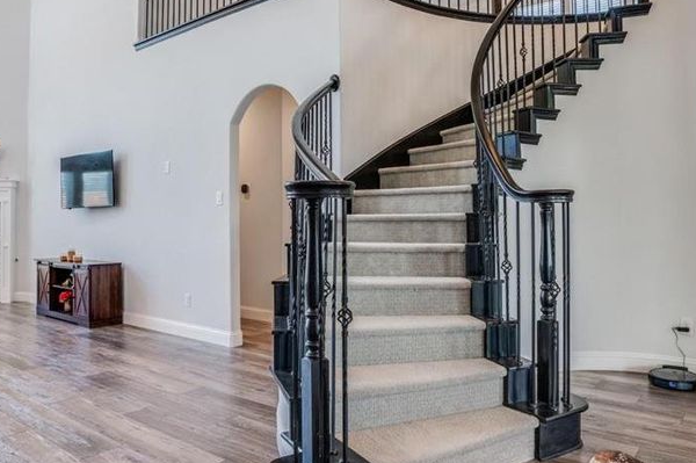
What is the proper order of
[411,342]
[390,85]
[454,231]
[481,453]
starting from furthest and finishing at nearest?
[390,85] > [454,231] > [411,342] > [481,453]

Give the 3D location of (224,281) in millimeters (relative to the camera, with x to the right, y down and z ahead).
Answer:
(-1115, 446, 4665)

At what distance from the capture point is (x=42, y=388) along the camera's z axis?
3.37 m

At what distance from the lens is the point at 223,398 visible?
10.4 ft

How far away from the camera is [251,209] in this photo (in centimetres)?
599

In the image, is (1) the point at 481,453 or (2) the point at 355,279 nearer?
(1) the point at 481,453

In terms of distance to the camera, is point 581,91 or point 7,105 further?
point 7,105

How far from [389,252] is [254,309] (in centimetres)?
318

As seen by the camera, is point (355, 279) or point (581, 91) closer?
point (355, 279)

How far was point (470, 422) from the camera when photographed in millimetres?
2323

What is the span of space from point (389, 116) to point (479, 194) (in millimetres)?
1441

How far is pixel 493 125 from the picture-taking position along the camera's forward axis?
12.2 ft

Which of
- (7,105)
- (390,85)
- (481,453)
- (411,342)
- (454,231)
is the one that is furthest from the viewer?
(7,105)

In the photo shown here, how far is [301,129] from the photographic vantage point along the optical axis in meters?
3.10

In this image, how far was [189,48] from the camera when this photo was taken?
198 inches

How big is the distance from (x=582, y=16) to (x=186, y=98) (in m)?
3.79

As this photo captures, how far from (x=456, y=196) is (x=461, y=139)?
1.10 meters

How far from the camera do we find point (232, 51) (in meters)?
4.65

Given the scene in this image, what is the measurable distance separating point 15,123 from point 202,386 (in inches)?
251

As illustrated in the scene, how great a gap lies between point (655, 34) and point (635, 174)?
999 millimetres

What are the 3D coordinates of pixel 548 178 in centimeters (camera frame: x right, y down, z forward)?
(143, -38, 374)

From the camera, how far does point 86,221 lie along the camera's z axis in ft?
20.3

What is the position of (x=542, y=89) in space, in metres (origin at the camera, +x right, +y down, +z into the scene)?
(1.40, -1.02, 3.74)
